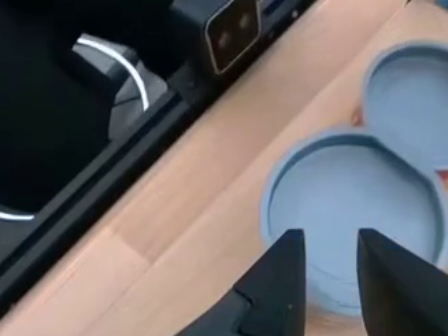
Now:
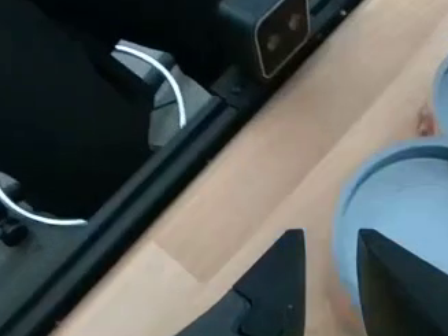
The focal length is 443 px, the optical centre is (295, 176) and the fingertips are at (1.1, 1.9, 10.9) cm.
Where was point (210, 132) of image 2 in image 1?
[164, 124]
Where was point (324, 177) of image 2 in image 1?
[265, 164]
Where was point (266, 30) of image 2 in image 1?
[217, 28]
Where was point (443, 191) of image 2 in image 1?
[361, 175]
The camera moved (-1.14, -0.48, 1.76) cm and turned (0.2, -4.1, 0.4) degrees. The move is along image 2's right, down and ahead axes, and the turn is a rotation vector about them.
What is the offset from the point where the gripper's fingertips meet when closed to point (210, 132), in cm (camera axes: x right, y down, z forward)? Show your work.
In image 1: (164, 124)
Lens distortion: small, but the parallax is too slight for a reliable depth
Estimated depth ≈ 25.4 cm
Right of the camera = (x − centre x) × depth ÷ focal length = (210 − 295) × 25.4 ÷ 443 = -4.9 cm
Down from the camera = (y − centre y) × depth ÷ focal length = (132 − 176) × 25.4 ÷ 443 = -2.5 cm
From the fingertips = (right, down, depth) − fingertips = (-4.9, -2.5, 25.4) − (1.1, 1.9, 10.9) = (-6.0, -4.4, 14.5) cm
Would closing now pinch that exact spot? no
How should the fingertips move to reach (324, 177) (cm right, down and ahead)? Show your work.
In image 1: (265, 164)
Lens distortion: small
Corrected for the turn = (265, 164) rotated by (-0.2, 4.1, -0.4) degrees = (297, 166)
Shift in x = 297 − 324 = -27 px
Pixels from centre = 297 − 295 = 2 px
Depth = (focal length × move right − pixels from centre × move ahead) ÷ shift = (443 × (-1.14) − 2 × 1.76) ÷ (-27) = (-505.02 − 3.52) ÷ (-27) = -508.54 ÷ (-27) = 18.8 cm
Right of the camera = (x − centre x) × depth ÷ focal length = (324 − 295) × 18.8 ÷ 443 = 1.2 cm
Down from the camera = (y − centre y) × depth ÷ focal length = (177 − 176) × 18.8 ÷ 443 = 0.0 cm
From the fingertips = (right, down, depth) − fingertips = (1.2, 0.0, 18.8) − (1.1, 1.9, 10.9) = (0.1, -1.9, 7.9) cm
Would closing now pinch that exact spot? no
